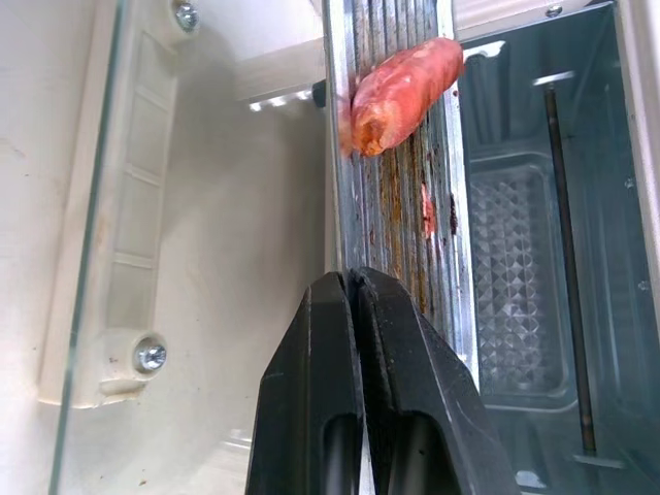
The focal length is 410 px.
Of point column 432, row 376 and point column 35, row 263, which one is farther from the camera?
Point column 35, row 263.

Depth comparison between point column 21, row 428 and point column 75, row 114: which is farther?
Point column 75, row 114.

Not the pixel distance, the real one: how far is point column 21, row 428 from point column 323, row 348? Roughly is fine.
12 centimetres.

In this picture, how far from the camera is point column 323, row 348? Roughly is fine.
7 centimetres.

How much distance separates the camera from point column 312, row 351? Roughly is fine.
7 centimetres.

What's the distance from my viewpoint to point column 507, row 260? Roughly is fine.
37 centimetres.

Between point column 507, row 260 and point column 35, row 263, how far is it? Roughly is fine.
36 centimetres.

